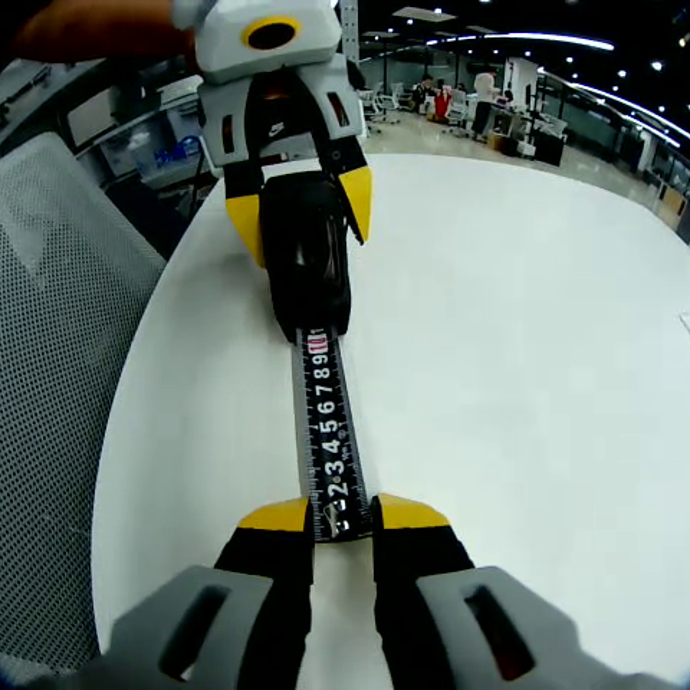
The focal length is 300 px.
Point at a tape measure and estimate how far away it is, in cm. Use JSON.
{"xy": [329, 453], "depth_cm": 12.6}
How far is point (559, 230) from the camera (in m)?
0.288
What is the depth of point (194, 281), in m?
0.237
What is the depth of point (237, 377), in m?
0.172
